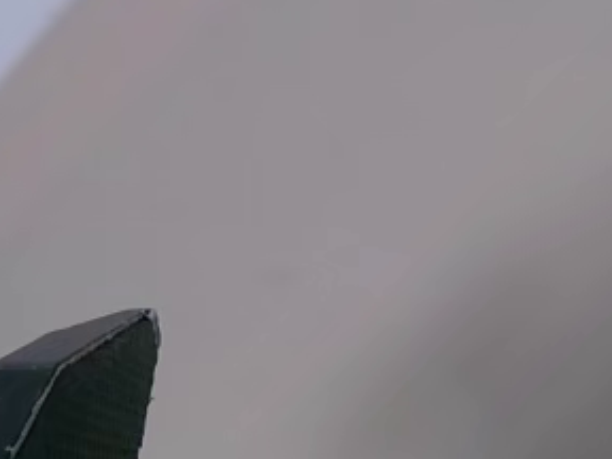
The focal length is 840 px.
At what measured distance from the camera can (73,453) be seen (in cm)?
7.5

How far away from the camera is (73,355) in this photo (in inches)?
3.09

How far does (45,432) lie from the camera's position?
7.0 centimetres

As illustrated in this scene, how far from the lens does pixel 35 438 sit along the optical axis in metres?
0.07
